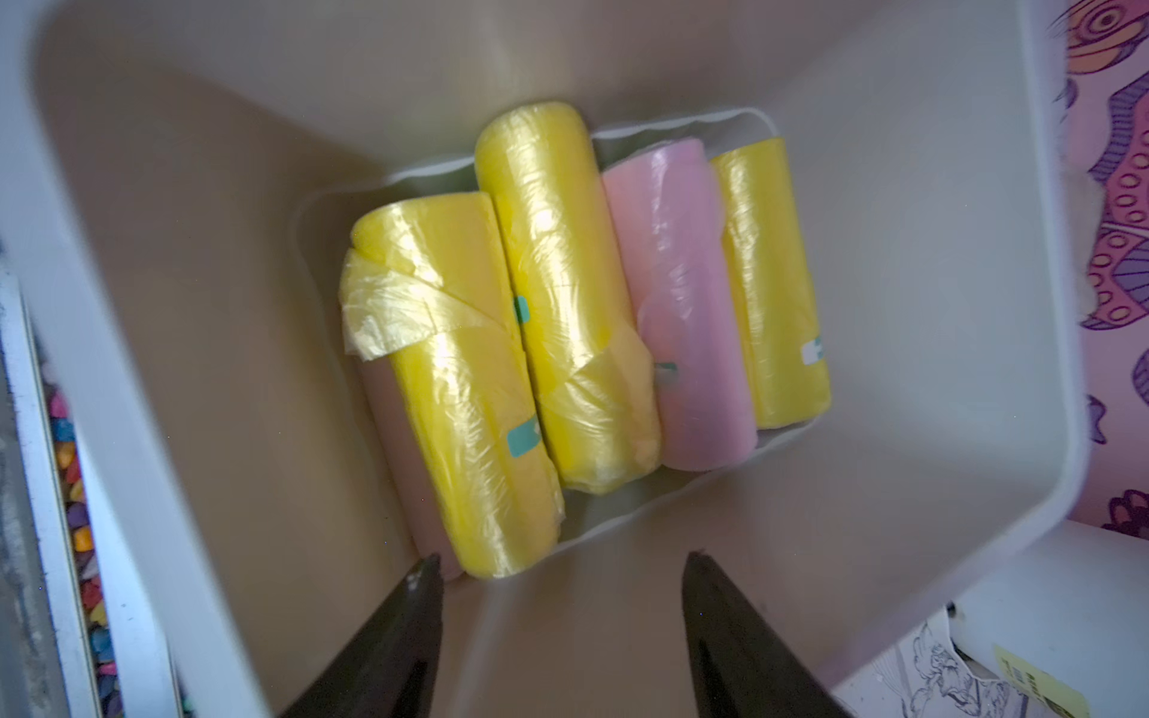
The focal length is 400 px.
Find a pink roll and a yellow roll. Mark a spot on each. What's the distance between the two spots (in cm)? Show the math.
Pink roll: at (664, 195), depth ≈ 16.5 cm
Yellow roll: at (592, 370), depth ≈ 15.8 cm
Offset across the image ≈ 7.3 cm
Depth offset = 16.5 - 15.8 = 0.7 cm
Straight-line distance = sqrt(offset across the image^2 + depth offset^2) = sqrt(7.3^2 + 0.7^2) = 7.3 cm
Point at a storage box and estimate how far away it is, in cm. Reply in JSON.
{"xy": [859, 522], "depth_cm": 17.7}
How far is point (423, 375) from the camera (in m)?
0.142
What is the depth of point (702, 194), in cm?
16.6
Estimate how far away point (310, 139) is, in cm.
13.6
